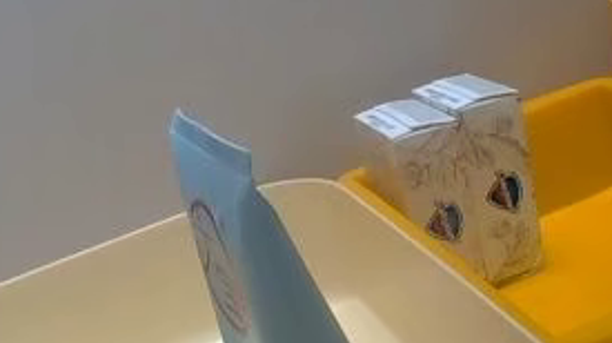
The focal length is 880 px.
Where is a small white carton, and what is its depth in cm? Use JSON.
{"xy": [501, 206], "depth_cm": 44.7}
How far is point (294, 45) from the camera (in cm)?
46.6
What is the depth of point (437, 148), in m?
0.42
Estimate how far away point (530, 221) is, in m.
0.46
